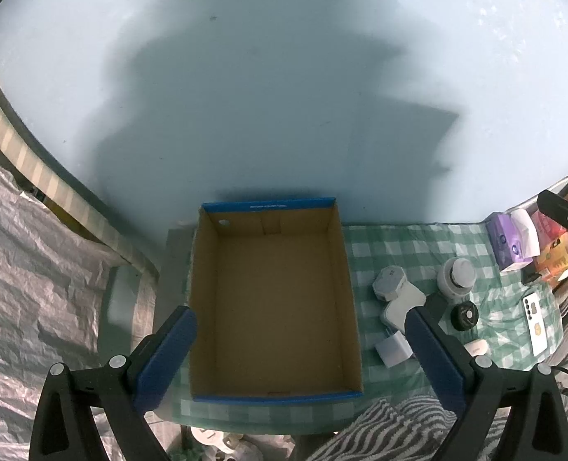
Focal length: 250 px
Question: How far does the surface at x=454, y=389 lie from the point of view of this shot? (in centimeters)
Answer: 5.9

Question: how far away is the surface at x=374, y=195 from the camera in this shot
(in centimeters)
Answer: 43.3

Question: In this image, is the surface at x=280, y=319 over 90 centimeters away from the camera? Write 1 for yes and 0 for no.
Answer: 0

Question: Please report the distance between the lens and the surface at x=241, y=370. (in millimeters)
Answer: 371

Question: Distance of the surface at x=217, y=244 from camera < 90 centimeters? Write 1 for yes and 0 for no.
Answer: 1

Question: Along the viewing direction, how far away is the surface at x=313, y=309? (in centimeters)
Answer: 42.2

